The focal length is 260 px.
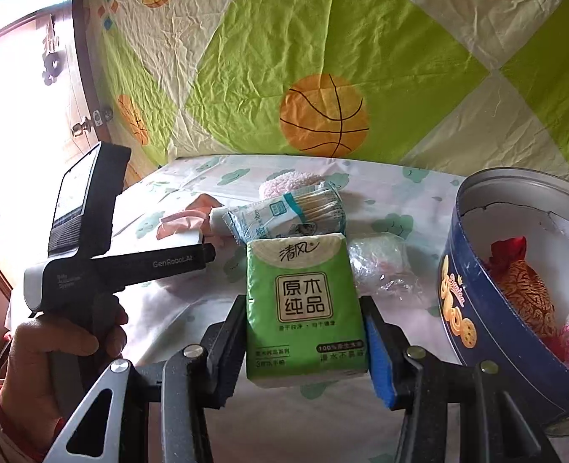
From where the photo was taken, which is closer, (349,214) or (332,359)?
(332,359)

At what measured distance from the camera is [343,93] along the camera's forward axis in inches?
12.70

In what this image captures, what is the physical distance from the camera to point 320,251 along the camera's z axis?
11.6 centimetres

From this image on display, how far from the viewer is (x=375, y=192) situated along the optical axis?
32.6cm

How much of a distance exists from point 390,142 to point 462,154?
4.48 inches

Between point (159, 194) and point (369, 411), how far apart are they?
0.484 metres

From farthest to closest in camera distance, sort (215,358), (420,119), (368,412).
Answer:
(420,119) → (368,412) → (215,358)

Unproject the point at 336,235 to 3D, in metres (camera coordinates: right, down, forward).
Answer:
(0.025, 0.002, 0.122)

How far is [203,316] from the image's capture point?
210 mm

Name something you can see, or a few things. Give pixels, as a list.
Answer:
- red-and-gold patterned pouch [527, 290]

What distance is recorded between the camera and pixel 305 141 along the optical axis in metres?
0.418

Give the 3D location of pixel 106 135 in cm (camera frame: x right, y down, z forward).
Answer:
(-60.6, -32.1, 67.7)

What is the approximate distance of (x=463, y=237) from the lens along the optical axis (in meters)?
0.132

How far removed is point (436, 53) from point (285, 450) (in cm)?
40.9

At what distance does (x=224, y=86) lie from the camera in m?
0.406

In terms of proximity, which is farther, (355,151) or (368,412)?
(355,151)

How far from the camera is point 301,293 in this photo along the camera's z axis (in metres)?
0.104

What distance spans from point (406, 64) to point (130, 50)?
62.7 centimetres
